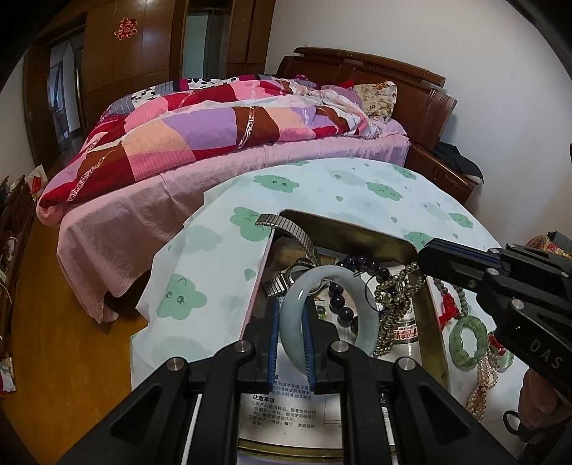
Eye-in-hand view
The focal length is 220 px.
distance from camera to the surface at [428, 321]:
15.6cm
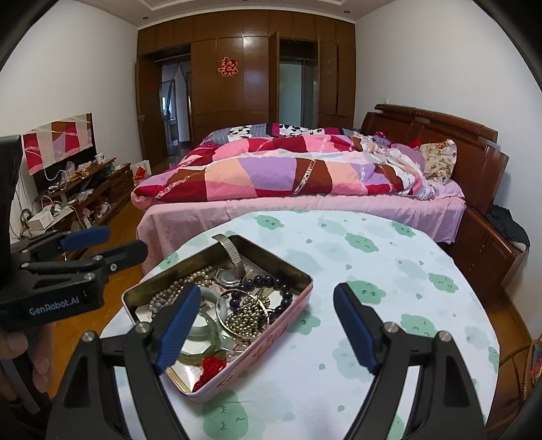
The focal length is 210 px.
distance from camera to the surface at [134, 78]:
205.7cm
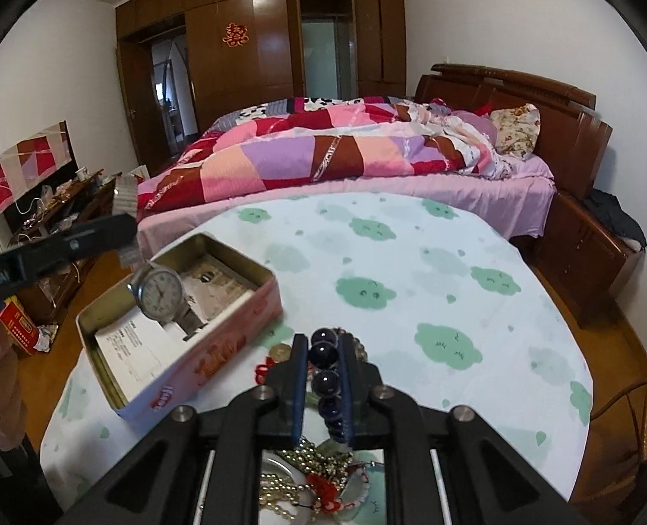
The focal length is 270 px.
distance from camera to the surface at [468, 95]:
154.1cm
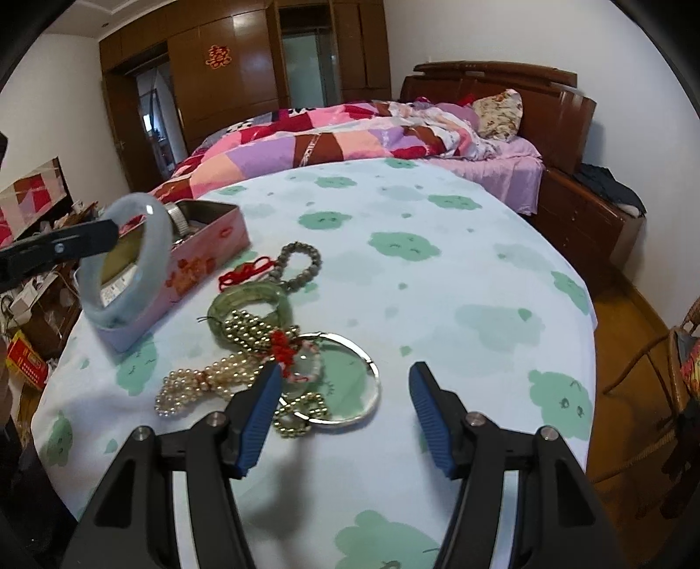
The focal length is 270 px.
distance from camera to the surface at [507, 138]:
103.5cm
